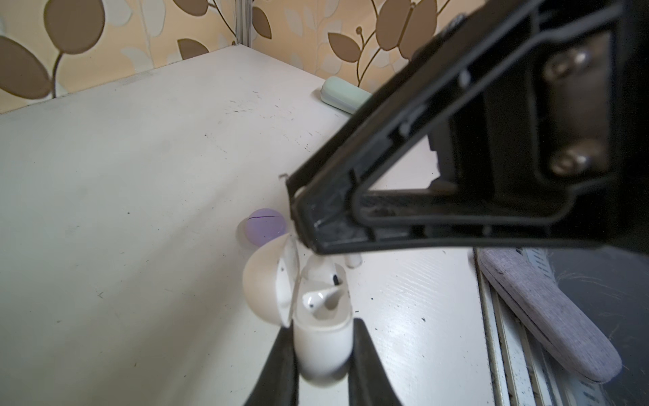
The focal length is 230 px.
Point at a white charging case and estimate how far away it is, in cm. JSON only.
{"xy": [323, 319], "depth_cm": 7.3}
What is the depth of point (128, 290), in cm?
21.8
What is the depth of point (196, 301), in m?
0.23
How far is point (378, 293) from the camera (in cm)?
27.7
